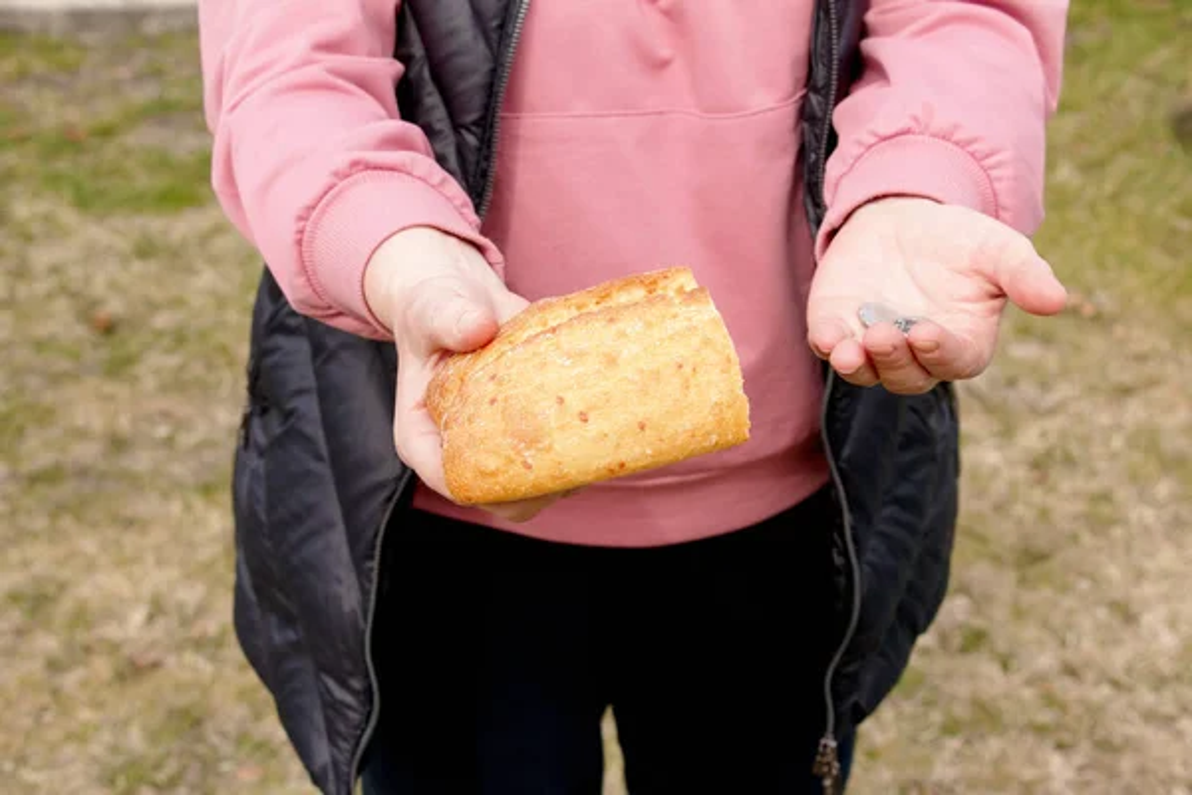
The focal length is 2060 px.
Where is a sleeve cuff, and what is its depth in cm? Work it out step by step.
Pixel: (372, 227)
Edge pixels: (302, 267), (461, 195)
Apparent size = √((461 - 302)² + (267 - 195)²) = 175 px
Actual size ≈ 8.8 cm
Distance from the camera = focal length · actual size / apparent size = 2060 · 8.8 / 175 = 103.6 cm
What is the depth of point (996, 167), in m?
1.114
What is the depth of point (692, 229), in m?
1.155
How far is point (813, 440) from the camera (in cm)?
125.1
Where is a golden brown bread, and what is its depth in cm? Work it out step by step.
Pixel: (591, 392)
Edge pixels: (444, 440), (730, 344)
Apparent size = √((730 - 444)² + (440 - 344)²) = 302 px
Actual size ≈ 15.1 cm
Distance from the camera = focal length · actual size / apparent size = 2060 · 15.1 / 302 = 103.0 cm
